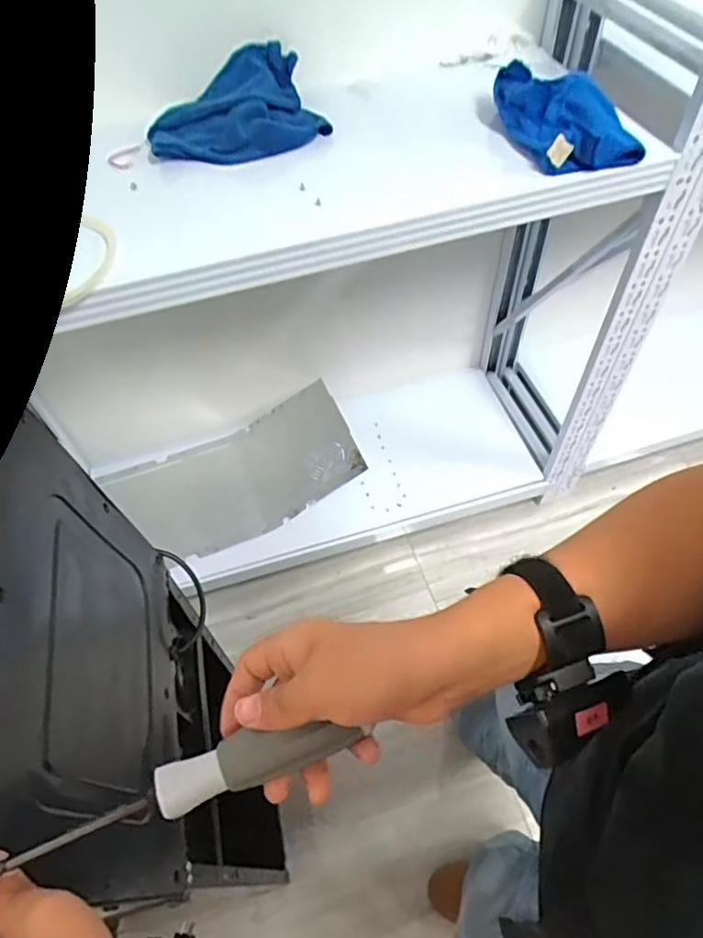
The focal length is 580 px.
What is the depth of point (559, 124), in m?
0.771
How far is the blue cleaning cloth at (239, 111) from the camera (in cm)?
85.7
